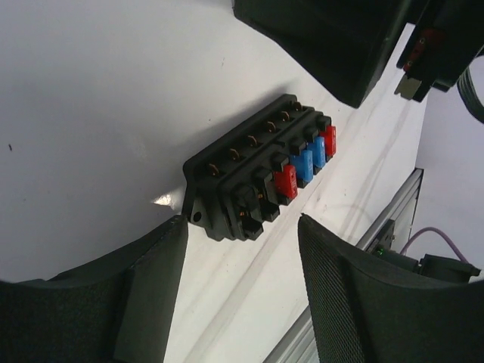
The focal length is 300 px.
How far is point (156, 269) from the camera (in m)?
0.10
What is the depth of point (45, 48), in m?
0.09
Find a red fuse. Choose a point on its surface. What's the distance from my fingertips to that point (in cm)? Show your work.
Where the fingertips would meet: pixel (229, 218), depth ≈ 15.0 cm
Red fuse: pixel (284, 181), depth ≈ 15.6 cm
Ahead = object depth - fingertip depth = 15.6 - 15.0 = 0.6 cm
Right of the fingertips ≈ 2.9 cm
Down from the fingertips ≈ -1.9 cm
Distance = √(ahead² + right² + down²) = √(0.6² + 2.9² + (-1.9)²) = 3.5 cm
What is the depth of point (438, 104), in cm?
56.1
